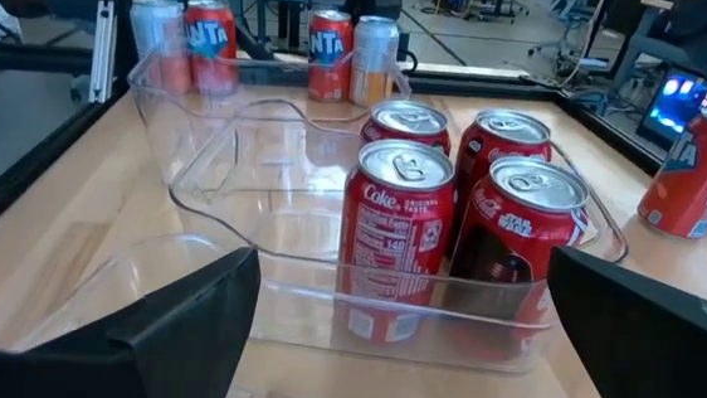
[request] Of the point at (500, 192) and the orange-red can at (703, 166), is the latter farther from the camera? Reply YES or NO.
[reply] YES
[request] Range to the point at (209, 396), in cm?
[reply] 8.3cm
[request] What's the depth of the point at (458, 224) in this frame, in cm?
[reply] 28.5cm
[request] What distance is there between the orange-red can at (703, 166) and the point at (419, 136), in cm?
[reply] 30.3cm
[request] What is the distance between the point at (209, 396) and the point at (458, 224), measured point to point, in cm?
[reply] 22.7cm
[request] distance from camera to the point at (23, 378), in cm?
[reply] 4.5cm
[request] How much more depth does the point at (34, 165) have than the point at (268, 321), in cm?
[reply] 14.4cm
